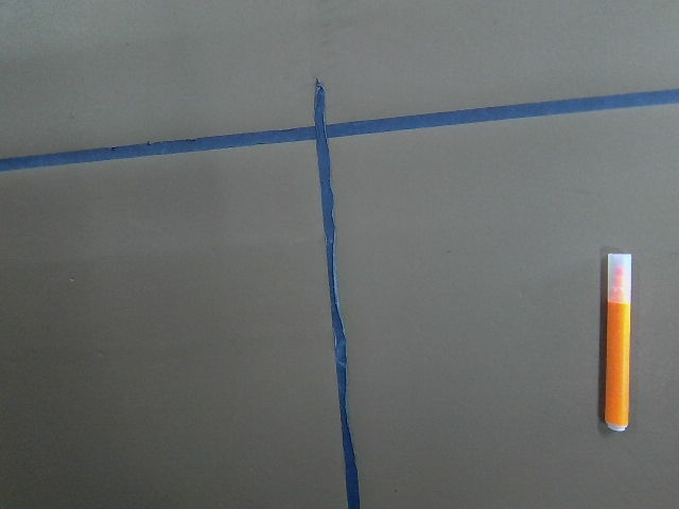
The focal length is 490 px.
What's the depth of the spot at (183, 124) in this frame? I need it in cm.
38.4 cm

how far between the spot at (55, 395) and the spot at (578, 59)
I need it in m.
0.488 m

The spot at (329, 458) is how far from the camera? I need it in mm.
396 mm

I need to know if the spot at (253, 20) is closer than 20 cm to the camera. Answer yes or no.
no

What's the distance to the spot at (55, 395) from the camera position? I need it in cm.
40.8 cm

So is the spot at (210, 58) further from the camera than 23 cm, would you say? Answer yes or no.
yes

